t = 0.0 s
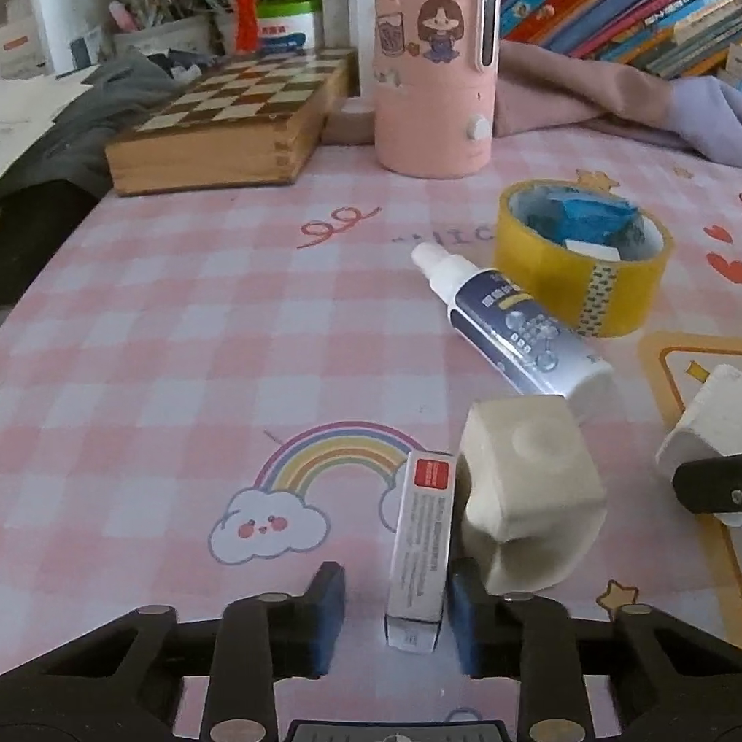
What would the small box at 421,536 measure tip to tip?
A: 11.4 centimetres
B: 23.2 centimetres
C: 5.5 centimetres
C

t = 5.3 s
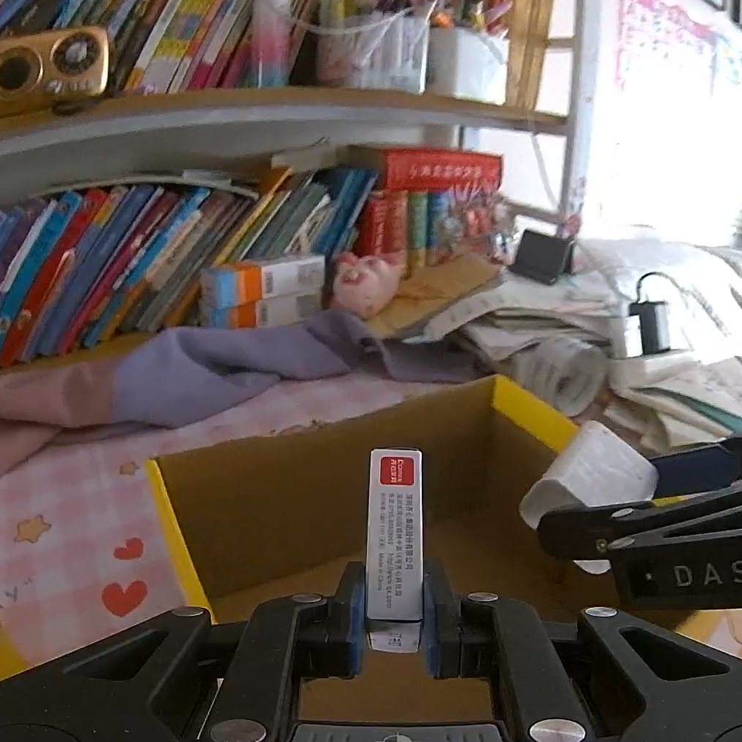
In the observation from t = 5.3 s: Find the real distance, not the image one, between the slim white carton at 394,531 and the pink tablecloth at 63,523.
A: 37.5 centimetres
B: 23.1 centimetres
A

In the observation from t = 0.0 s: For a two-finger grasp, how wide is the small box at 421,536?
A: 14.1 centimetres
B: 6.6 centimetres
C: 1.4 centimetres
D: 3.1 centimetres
C

